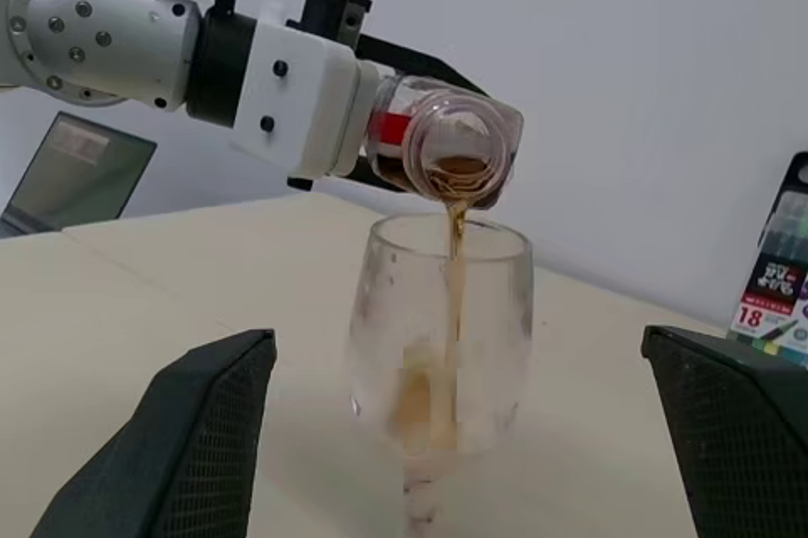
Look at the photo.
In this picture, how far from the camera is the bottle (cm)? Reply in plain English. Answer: I'd say 23.6 cm.
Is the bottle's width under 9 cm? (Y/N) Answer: Y.
